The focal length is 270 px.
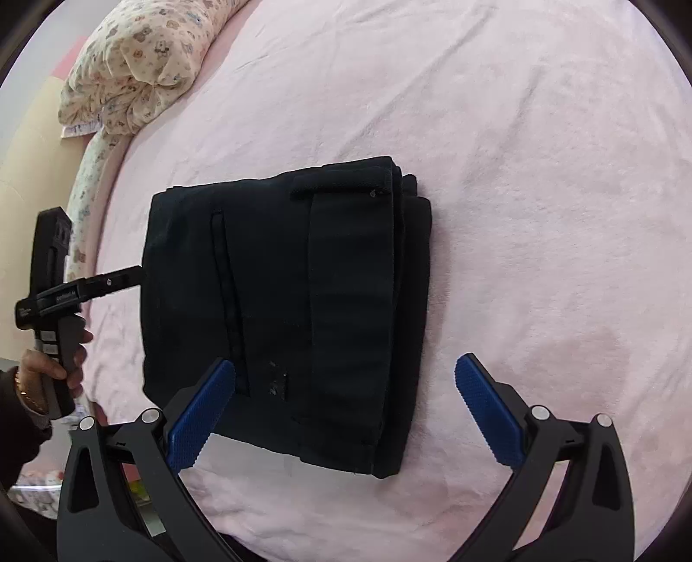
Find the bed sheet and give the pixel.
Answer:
(519,173)

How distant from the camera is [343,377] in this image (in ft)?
0.47

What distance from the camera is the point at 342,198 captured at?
0.443 ft

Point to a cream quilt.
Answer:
[143, 56]

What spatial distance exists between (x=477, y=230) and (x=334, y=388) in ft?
0.46

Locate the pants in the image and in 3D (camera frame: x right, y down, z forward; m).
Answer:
(286, 311), at (-0.036, 0.018, 0.160)

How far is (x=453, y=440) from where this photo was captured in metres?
0.15

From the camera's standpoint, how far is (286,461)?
0.21 meters

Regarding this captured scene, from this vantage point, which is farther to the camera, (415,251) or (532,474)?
(415,251)

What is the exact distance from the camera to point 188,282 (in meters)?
0.19

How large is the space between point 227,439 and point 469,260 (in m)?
0.30

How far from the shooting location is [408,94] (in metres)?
0.20

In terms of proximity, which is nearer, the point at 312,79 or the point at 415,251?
the point at 415,251

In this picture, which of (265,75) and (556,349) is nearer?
(556,349)

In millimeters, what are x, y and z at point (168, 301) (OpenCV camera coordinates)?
(-163, 18, 208)

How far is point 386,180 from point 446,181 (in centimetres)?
8.3

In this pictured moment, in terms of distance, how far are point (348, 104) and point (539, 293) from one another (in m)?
0.24

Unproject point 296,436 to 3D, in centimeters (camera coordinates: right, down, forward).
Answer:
(-3.3, 10.5, 15.8)

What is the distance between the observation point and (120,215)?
45.8 centimetres

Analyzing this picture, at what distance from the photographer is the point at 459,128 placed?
0.18 m
